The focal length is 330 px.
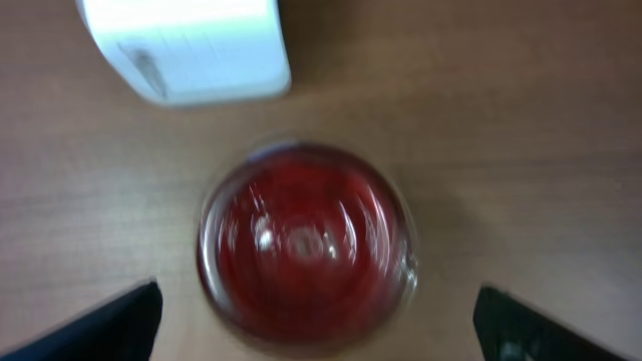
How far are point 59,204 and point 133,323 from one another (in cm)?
15.8

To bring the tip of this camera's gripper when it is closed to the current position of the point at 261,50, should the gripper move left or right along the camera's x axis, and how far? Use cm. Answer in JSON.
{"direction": "left", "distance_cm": 2.6}

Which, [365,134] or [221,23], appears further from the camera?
[365,134]

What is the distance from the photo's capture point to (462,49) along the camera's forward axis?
193 mm

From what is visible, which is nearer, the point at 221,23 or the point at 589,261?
the point at 221,23

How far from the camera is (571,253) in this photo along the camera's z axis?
0.164m

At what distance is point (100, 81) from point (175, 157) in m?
0.077

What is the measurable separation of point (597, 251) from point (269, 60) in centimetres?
19.0

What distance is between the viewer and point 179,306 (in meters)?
0.174

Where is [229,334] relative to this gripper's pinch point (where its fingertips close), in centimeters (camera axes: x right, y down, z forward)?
(-4.6, 4.6, 7.4)

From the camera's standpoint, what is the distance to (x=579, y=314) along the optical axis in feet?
0.517

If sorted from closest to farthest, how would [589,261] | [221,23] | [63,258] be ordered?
[221,23] < [589,261] < [63,258]

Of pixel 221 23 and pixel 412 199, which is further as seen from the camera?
pixel 412 199

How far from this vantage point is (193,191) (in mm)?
188

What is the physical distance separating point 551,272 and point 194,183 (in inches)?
7.74

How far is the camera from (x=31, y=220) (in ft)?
0.630

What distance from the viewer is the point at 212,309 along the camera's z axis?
17.2 cm

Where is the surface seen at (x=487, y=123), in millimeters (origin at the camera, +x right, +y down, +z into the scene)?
(95, -31, 182)

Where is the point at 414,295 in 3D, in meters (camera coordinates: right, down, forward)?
(0.049, 0.059, 0.166)

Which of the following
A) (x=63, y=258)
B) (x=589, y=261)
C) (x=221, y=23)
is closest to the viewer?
(x=221, y=23)

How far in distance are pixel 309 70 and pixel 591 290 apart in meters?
0.189

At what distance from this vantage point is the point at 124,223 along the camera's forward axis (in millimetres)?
187

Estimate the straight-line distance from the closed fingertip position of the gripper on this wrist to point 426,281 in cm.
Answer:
9.3

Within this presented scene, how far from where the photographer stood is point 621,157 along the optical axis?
17.2cm

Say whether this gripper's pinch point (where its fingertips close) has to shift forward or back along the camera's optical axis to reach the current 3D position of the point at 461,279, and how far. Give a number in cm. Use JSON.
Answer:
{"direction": "forward", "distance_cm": 7.1}

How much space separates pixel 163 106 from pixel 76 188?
71 millimetres

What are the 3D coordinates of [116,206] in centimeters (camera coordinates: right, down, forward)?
(-11.8, 1.6, 18.9)
